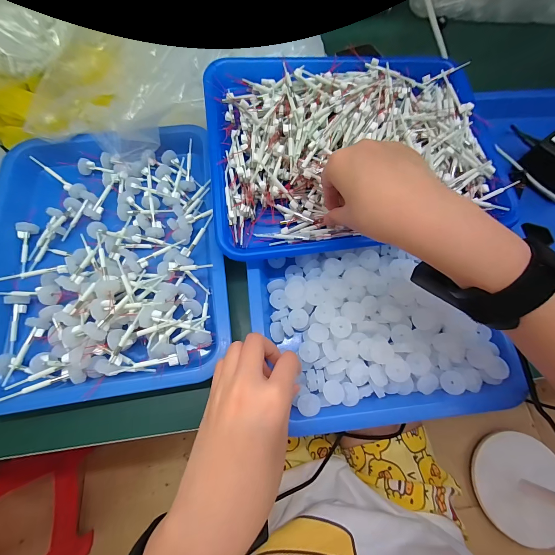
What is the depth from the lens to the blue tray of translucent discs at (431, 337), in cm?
28.3
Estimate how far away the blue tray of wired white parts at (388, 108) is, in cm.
32.0
